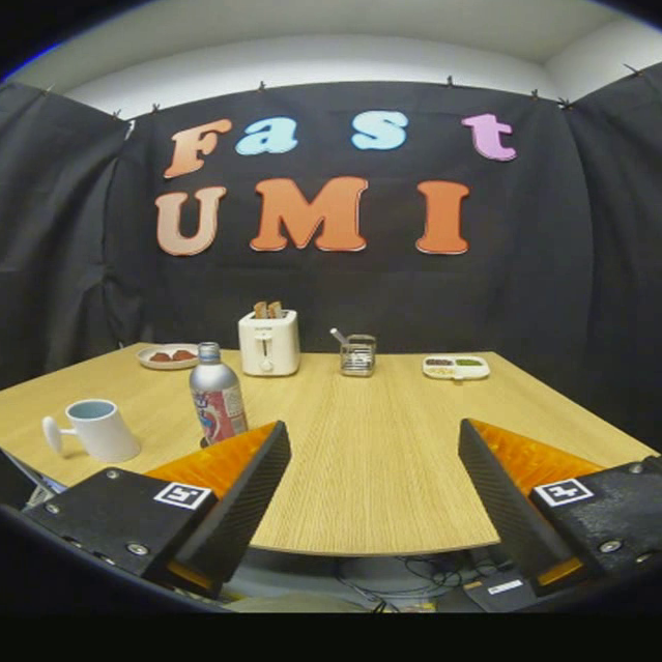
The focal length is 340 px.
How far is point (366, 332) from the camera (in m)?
1.002
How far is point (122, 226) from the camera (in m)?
0.924
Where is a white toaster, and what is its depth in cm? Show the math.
Location: (269, 340)
Edges: (239, 345), (297, 342)
Apparent span = √((297 − 239)² + (345 − 342)²) = 58 px
Real span ≈ 13.7 cm
Depth = focal length × real span / apparent span = 340 × 13.7 / 58 = 80.3 cm
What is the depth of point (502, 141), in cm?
88.2
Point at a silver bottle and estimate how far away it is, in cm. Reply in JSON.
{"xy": [216, 396], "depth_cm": 34.5}
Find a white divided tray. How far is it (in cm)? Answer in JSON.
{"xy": [457, 366], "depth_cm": 81.0}
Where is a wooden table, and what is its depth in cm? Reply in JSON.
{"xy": [376, 462], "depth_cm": 41.4}
